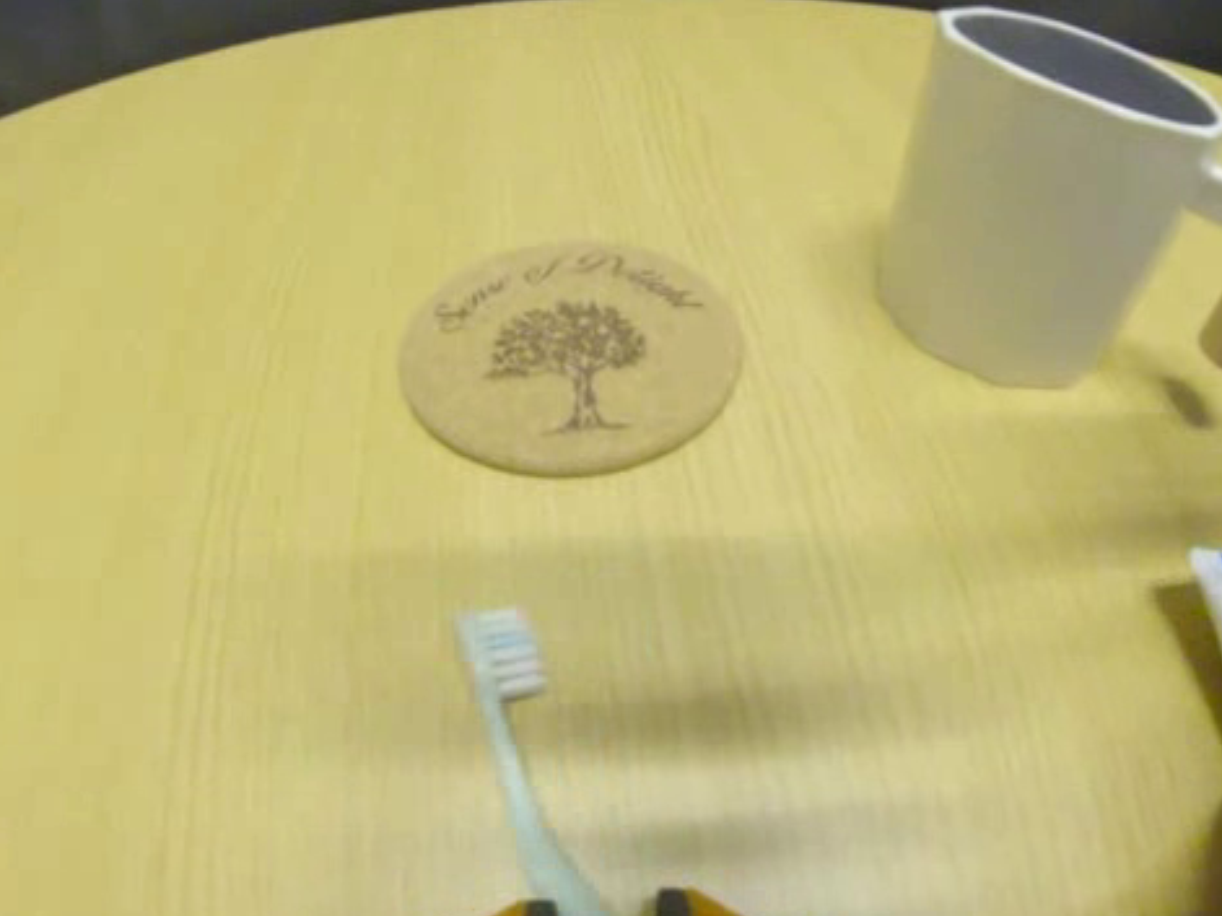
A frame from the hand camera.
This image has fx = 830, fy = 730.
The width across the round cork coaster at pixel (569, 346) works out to 99 mm.
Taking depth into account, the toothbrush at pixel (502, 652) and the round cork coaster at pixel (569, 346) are 107 mm apart.
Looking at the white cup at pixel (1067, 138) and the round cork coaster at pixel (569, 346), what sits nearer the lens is the white cup.
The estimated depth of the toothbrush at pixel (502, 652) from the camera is 189 mm.
